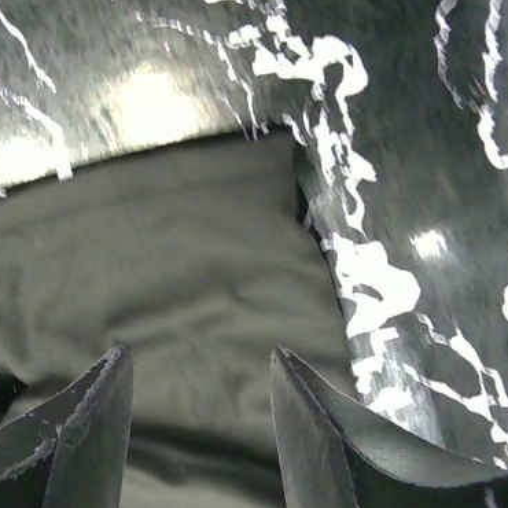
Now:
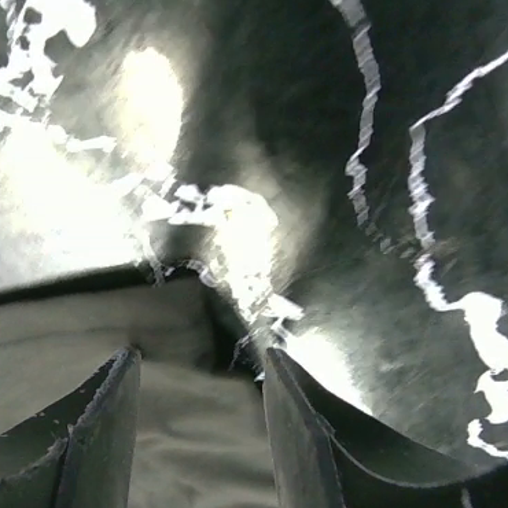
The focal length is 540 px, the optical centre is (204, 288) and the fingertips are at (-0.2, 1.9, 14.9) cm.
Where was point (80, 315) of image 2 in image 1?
[175, 175]
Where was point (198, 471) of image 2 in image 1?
[254, 352]
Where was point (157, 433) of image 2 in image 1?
[223, 300]
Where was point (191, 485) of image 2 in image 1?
[243, 371]
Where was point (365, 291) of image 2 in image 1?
[432, 147]
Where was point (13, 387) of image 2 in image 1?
[91, 258]
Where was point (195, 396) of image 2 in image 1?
[266, 262]
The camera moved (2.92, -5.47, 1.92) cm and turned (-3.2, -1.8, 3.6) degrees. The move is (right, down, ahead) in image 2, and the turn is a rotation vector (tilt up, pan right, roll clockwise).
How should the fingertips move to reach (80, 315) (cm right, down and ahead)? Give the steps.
In image 1: (175, 175)
Lens distortion: small
With the camera's turn undone = (175, 175) rotated by (3.2, 1.8, -3.6) degrees = (184, 145)
Disparity in y = 145 - 315 = -170 px
Pixels from centre = 145 - 288 = -143 px
Depth = (focal length * move down - pixels from centre * move ahead) / disparity = (540 * (-5.47) - (-143) * 1.92) / (-170) = (-2953.8 - (-274.56)) / (-170) = -2679.24 / (-170) = 15.8 cm
Right of the camera = (x - centre x) * depth / focal length = (80 - 204) * 15.8 / 540 = -3.6 cm
Down from the camera = (y - centre y) * depth / focal length = (315 - 288) * 15.8 / 540 = 0.8 cm
From the fingertips = (right, down, depth) - fingertips = (-3.6, 0.8, 15.8) - (-0.2, 1.9, 14.9) = (-3.4, -1.1, 0.9) cm
Is that point where the fingertips would close? maybe
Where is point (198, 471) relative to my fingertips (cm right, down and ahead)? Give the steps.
In image 1: (254, 352)
Lens distortion: small
With the camera's turn undone = (254, 352) rotated by (3.2, 1.8, -3.6) degrees = (274, 318)
Disparity in y = 318 - 471 = -153 px
Pixels from centre = 318 - 288 = 30 px
Depth = (focal length * move down - pixels from centre * move ahead) / disparity = (540 * (-5.47) - 30 * 1.92) / (-153) = (-2953.8 - 57.6) / (-153) = -3011.4 / (-153) = 19.7 cm
Right of the camera = (x - centre x) * depth / focal length = (198 - 204) * 19.7 / 540 = -0.2 cm
Down from the camera = (y - centre y) * depth / focal length = (471 - 288) * 19.7 / 540 = 6.7 cm
From the fingertips = (right, down, depth) - fingertips = (-0.2, 6.7, 19.7) - (-0.2, 1.9, 14.9) = (0.0, 4.8, 4.8) cm
Is that point where the fingertips would close? no
